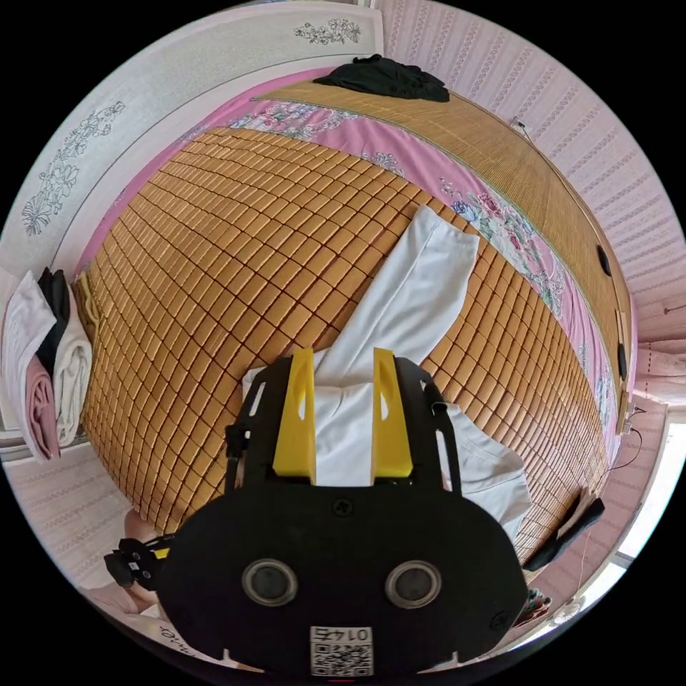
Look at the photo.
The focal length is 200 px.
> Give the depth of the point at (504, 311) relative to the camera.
279 mm.
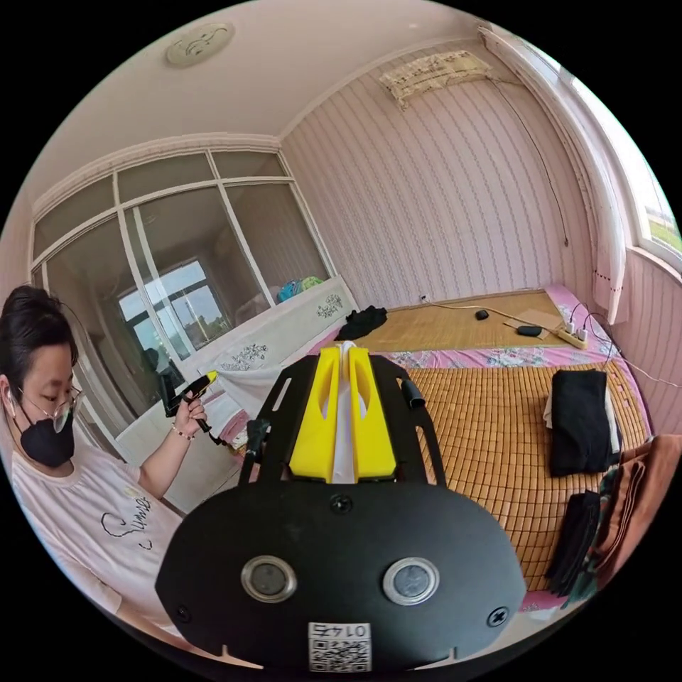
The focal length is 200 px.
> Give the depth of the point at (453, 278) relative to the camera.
1280 mm.
